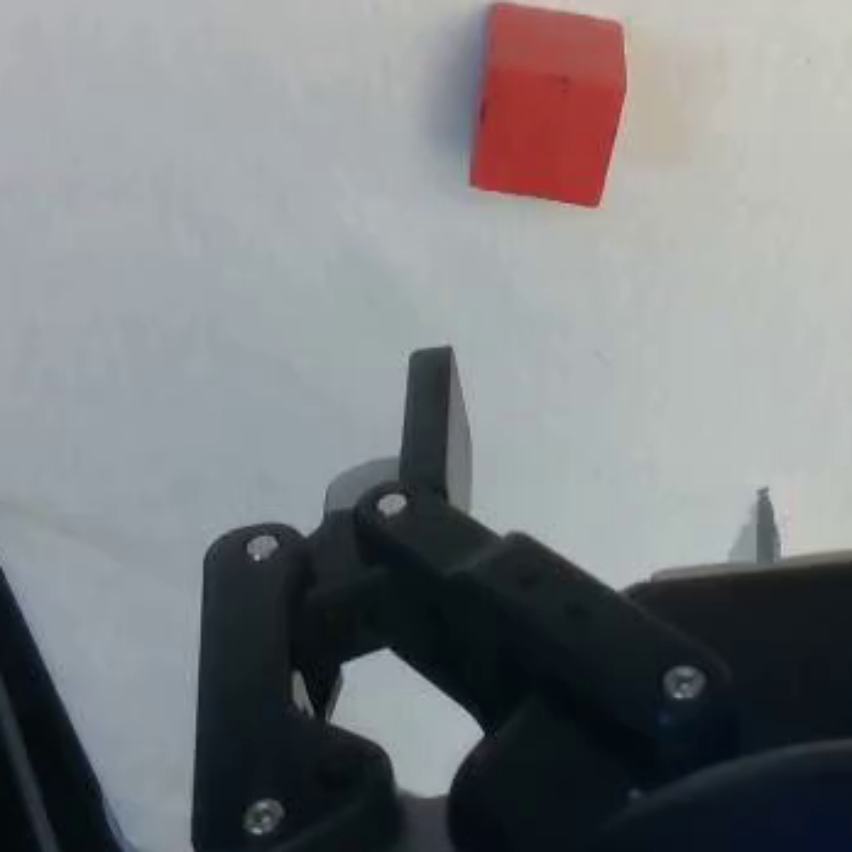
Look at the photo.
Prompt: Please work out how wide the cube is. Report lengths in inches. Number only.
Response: 2.0

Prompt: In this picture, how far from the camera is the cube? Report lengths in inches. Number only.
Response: 20.4

